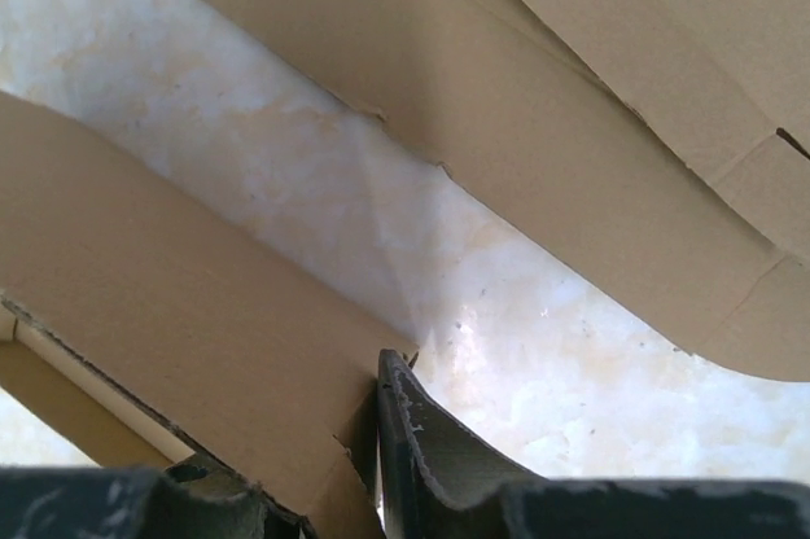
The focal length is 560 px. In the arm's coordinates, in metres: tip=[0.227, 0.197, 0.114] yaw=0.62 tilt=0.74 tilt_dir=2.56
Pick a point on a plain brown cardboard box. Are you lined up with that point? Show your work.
Plain brown cardboard box: pixel (423, 43)
Going straight down, the gripper lands at: (431, 290)
Gap right in the picture ≈ -0.004 m
Gap up in the picture ≈ 0.100 m
Picture right, in the arm's axes = (cos(yaw), sin(yaw)) = (cos(0.62), sin(0.62)) = (0.814, 0.581)
Picture up, in the arm's axes = (-sin(yaw), cos(yaw)) = (-0.581, 0.814)
Move = gap right · picture right + gap up · picture up = -0.004 · (0.814, 0.581) + 0.100 · (-0.581, 0.814) = (-0.061, 0.079) m
Target = tip + move = (0.227, 0.197) + (-0.061, 0.079) = (0.166, 0.276) m
Length of the move = √((-0.061)² + 0.079²) = 0.100 m
Lined up (within 0.02 m)? 0.100 ≥ 0.02, so no
